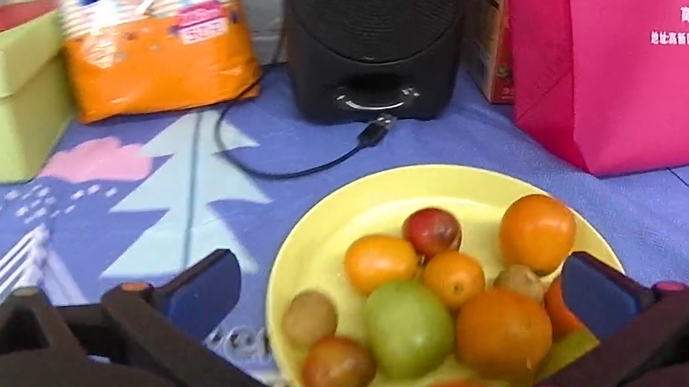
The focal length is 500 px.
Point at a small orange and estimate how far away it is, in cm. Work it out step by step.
Position in the image: (378, 259)
Edges: (345, 272), (412, 248)
Apparent size = sqrt((412 - 345)**2 + (272 - 248)**2) = 71 px
Physical size ~ 3.4 cm
Distance = focal length * physical size / apparent size = 500 * 3.4 / 71 = 23.9 cm
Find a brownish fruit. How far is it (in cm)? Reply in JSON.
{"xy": [337, 365], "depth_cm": 18.8}
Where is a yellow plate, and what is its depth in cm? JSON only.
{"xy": [374, 204], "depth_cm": 28.7}
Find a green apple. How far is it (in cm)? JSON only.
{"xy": [408, 322], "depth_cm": 19.7}
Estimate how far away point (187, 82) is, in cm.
33.9
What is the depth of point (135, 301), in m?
0.08
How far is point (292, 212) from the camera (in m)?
0.29
